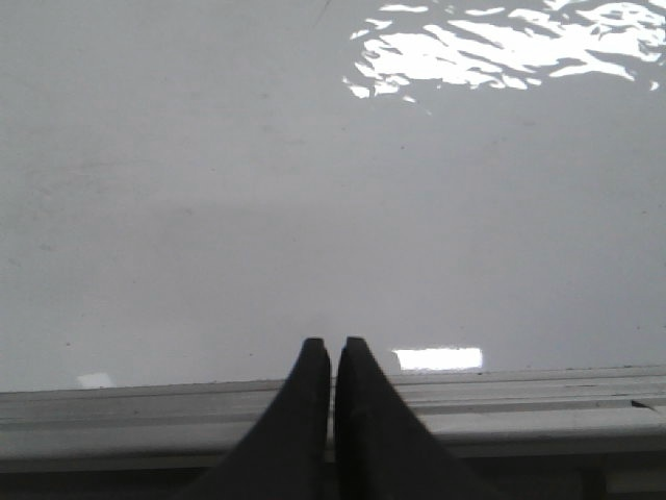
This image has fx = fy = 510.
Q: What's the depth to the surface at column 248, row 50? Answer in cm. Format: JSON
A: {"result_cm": 18.3}
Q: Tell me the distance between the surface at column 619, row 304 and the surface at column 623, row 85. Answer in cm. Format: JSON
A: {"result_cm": 7.2}
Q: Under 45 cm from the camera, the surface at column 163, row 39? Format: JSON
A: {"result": true}
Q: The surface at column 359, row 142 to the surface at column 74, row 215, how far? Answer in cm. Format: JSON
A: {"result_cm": 10.1}
